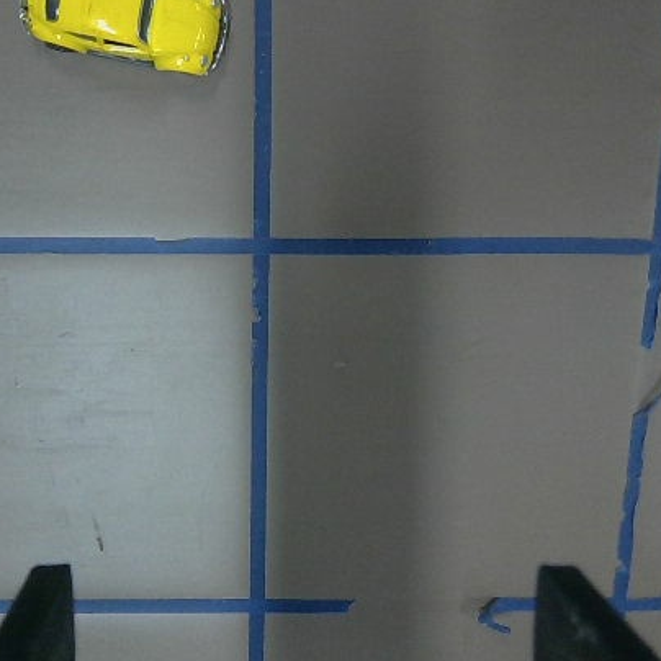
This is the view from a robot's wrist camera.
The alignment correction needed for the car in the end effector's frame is 9.9 cm left and 19.5 cm up.
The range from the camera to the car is 40.9 cm.
